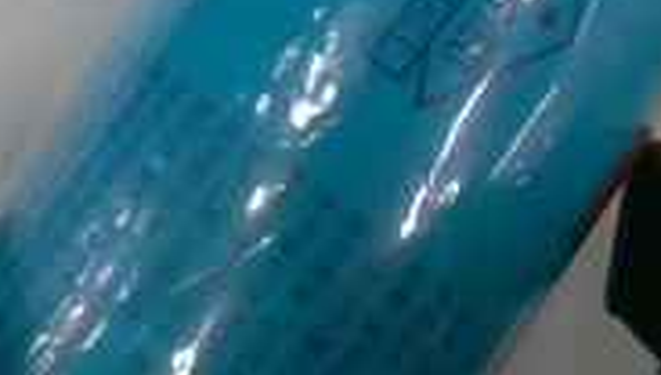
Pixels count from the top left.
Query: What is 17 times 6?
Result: 17 times 6 is 102.
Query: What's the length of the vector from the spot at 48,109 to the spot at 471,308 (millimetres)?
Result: approx. 76 millimetres
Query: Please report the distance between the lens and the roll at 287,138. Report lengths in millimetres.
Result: approx. 72 millimetres
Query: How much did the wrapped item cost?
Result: I can't tell its price from the photo.
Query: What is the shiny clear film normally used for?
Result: Wrapping and protecting a product.
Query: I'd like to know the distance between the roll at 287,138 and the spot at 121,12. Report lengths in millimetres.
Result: approx. 64 millimetres
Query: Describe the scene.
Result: A blue, rounded item in shiny clear plastic fills most of the close-up view, with rows of dark, blurry printing and a star in an outlined label. The background is pale grey, and a dark shape with a reddish edge shows at the right.
